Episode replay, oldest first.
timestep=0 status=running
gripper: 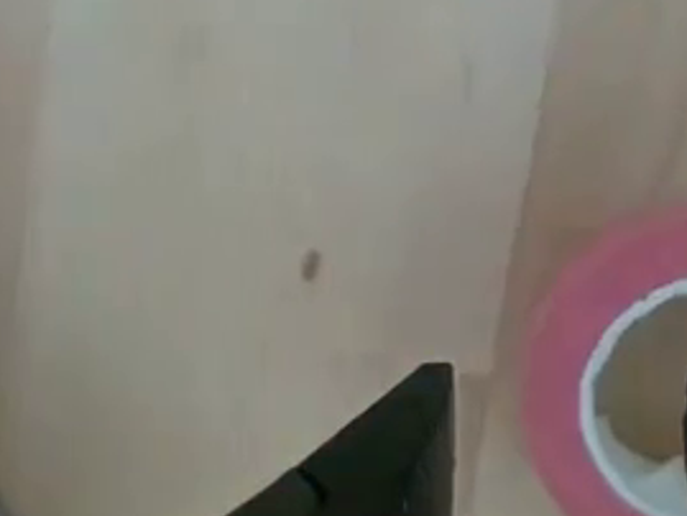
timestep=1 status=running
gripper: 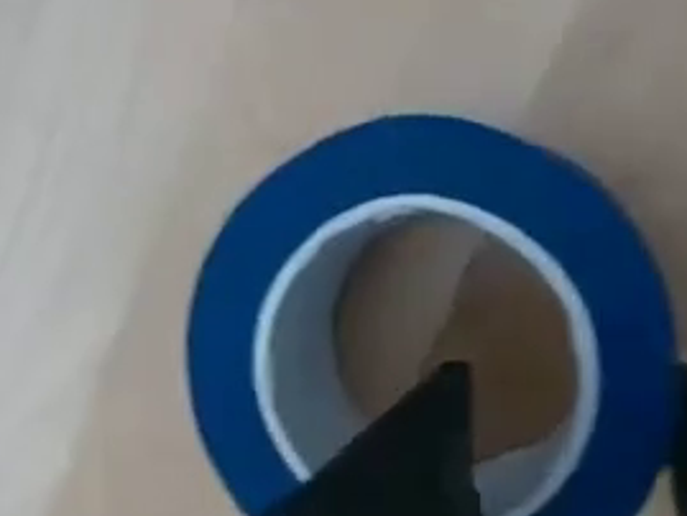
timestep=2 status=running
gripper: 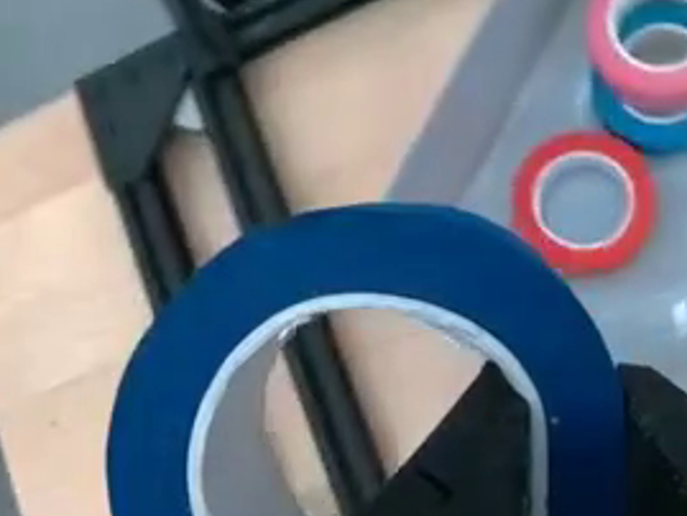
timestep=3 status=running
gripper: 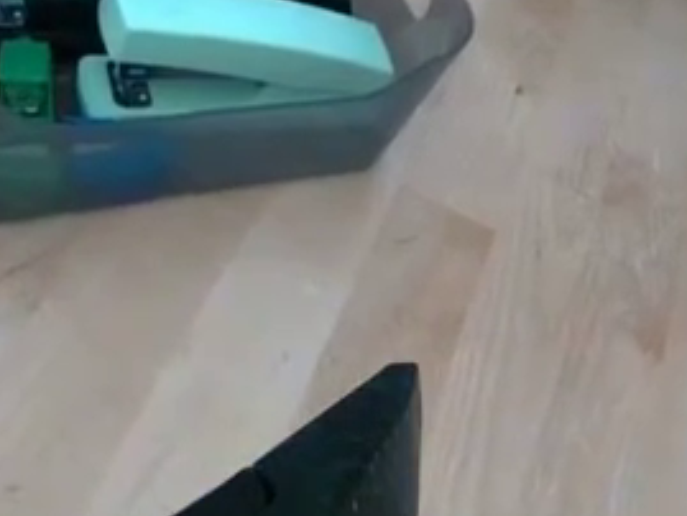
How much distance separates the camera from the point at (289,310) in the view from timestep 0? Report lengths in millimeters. about 163 mm
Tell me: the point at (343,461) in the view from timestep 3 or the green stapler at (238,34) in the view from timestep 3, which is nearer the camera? the point at (343,461) in the view from timestep 3
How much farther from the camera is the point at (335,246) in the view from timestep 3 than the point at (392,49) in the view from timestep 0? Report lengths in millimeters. 190 mm
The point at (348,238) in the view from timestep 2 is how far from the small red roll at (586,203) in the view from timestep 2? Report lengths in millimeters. about 268 mm
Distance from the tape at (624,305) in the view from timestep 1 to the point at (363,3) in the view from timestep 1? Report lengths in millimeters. about 55 mm
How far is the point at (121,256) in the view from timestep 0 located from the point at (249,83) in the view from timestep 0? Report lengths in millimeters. about 42 mm
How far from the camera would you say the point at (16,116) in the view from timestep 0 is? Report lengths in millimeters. about 168 mm
